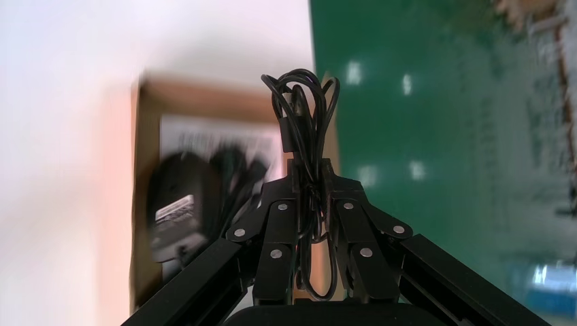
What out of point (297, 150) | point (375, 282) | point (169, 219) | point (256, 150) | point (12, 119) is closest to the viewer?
point (375, 282)

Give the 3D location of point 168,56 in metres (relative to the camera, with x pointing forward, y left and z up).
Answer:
(0.306, 0.127, 0.115)

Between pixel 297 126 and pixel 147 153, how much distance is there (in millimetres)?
191

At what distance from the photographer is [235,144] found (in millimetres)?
347

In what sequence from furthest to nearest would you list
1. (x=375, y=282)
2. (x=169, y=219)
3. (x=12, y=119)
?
(x=169, y=219) > (x=12, y=119) > (x=375, y=282)

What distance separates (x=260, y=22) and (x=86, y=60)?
0.214m

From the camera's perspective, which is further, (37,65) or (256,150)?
(256,150)

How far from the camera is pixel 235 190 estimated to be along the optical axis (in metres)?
0.341

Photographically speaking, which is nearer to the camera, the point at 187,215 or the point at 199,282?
the point at 199,282

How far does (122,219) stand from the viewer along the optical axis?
0.268 meters

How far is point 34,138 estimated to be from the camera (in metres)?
0.232

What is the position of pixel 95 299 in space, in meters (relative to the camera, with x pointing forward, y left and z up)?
(0.249, 0.165, -0.114)

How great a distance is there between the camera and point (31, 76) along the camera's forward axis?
23.4cm

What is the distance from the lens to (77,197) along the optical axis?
9.72 inches

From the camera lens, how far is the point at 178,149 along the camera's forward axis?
0.994 ft

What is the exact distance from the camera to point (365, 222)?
0.346 feet

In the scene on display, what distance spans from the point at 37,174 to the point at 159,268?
0.418ft

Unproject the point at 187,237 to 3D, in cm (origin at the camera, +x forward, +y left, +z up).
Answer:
(29.5, 10.3, -7.1)

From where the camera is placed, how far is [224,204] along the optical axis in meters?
0.330

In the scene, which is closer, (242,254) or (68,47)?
(242,254)

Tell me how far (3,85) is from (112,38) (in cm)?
9.3

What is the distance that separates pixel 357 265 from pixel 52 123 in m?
0.272

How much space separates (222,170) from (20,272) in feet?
0.604
